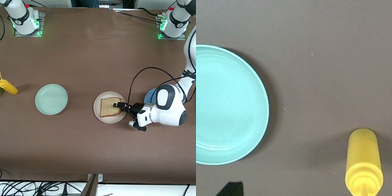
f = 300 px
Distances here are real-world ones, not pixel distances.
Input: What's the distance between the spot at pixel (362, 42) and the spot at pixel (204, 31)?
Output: 25.1 cm
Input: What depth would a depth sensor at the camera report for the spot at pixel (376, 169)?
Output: 36.7 cm
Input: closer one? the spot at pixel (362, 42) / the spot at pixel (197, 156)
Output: the spot at pixel (362, 42)
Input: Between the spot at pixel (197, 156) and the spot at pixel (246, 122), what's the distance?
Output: 9.9 cm
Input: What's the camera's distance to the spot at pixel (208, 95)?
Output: 53.1 cm
